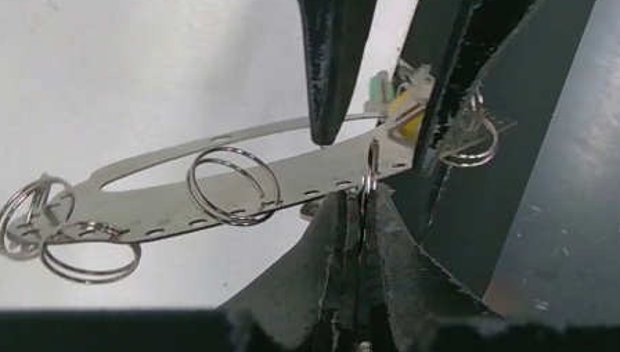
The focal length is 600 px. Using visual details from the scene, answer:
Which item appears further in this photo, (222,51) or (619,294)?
(619,294)

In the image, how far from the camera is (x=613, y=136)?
0.447m

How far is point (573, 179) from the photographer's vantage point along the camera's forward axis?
1.490 ft

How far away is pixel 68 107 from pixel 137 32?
6.9 cm

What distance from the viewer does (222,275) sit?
45.4 cm

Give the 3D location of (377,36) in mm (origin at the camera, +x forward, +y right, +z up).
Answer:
(418, 48, 99)

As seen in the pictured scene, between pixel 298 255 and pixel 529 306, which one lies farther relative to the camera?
pixel 529 306

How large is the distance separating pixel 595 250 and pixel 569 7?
0.195 metres

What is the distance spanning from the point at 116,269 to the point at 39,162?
89 mm

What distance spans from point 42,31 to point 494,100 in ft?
1.038

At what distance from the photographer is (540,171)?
1.478 feet

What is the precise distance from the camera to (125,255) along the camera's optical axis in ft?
1.462

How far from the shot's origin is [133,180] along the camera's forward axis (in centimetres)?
42.7

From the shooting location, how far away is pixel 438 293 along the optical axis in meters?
0.083

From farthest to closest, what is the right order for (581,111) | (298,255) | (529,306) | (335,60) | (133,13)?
(529,306) > (581,111) > (133,13) > (335,60) > (298,255)

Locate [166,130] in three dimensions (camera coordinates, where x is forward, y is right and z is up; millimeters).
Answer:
(425, -98, 32)

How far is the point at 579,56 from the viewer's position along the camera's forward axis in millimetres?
430
